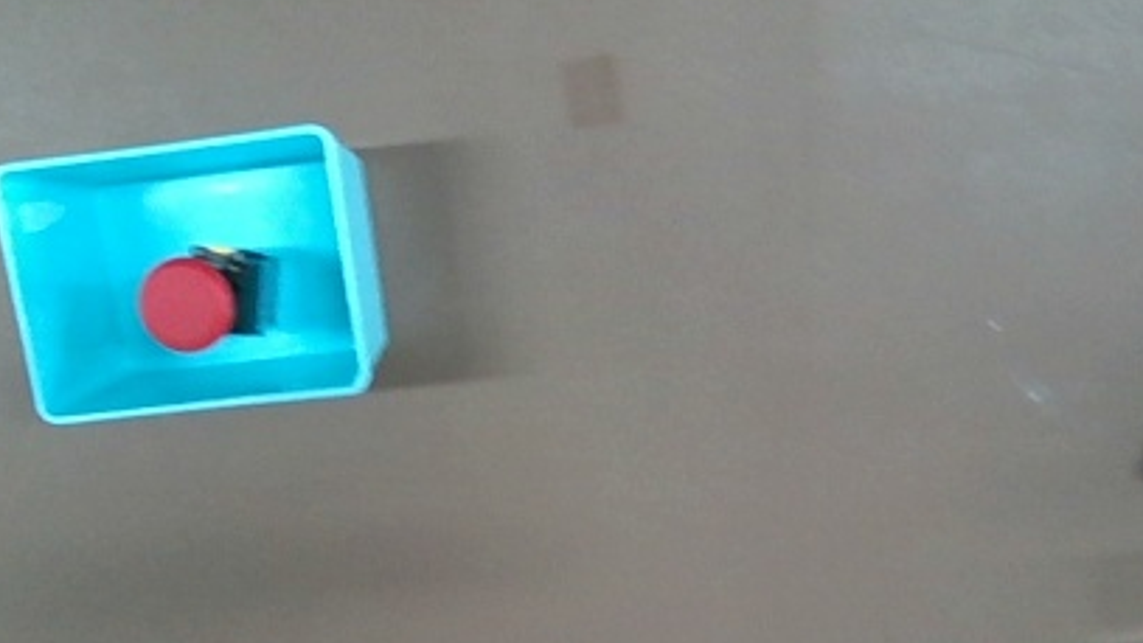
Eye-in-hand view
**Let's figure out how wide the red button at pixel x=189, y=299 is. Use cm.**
My estimate is 3.8 cm.

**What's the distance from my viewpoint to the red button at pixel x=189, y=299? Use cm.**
Around 43.6 cm.

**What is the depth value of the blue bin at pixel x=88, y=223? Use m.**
Somewhere near 0.503 m.

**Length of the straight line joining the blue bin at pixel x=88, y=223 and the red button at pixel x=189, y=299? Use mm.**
My estimate is 106 mm.

